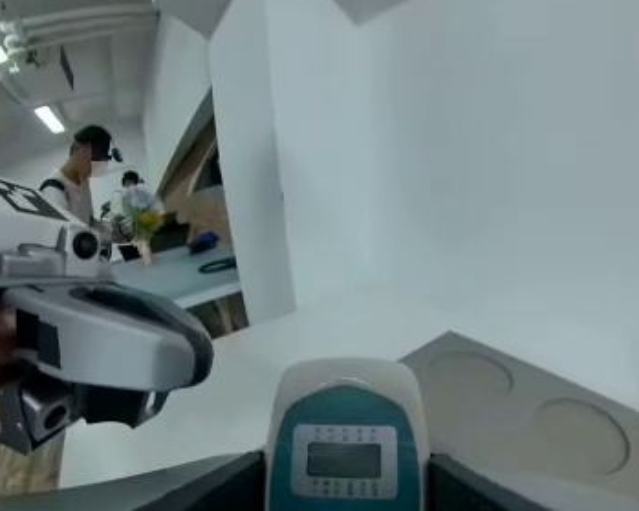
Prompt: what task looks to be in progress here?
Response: Handling a small device with a screen

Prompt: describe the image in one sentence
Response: A wrist or gripper camera looks over a white work surface with a white and teal device with a small screen held up close, a grey gripper-like tool at left, and people working in the background.

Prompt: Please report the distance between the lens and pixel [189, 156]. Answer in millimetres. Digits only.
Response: 2147

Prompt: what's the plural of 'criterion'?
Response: The plural of 'criterion' is 'criteria'.

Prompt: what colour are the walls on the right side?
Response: The walls on the right are white.

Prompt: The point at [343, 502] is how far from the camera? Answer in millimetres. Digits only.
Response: 62

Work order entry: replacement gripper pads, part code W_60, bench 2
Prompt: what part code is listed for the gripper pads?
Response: The part code listed is W_60.

